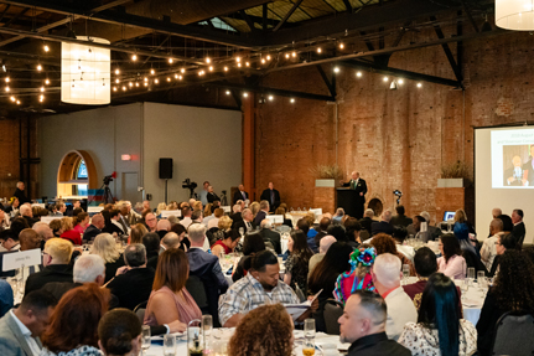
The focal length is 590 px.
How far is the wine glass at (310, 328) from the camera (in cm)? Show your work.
Edges: (309, 318), (309, 336)
Actual span ≈ 11.0 cm
Span in the image = 336 − 318 = 18 px
Depth = focal length × actual span ÷ span in the image = 590 × 11.0 ÷ 18 = 360.6 cm
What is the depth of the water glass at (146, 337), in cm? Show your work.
Edges: (146, 324), (145, 349)
Actual span ≈ 15.5 cm
Span in the image = √((146 − 145)² + (349 − 324)²) = 25 px
Depth = focal length × actual span ÷ span in the image = 590 × 15.5 ÷ 25 = 365.8 cm
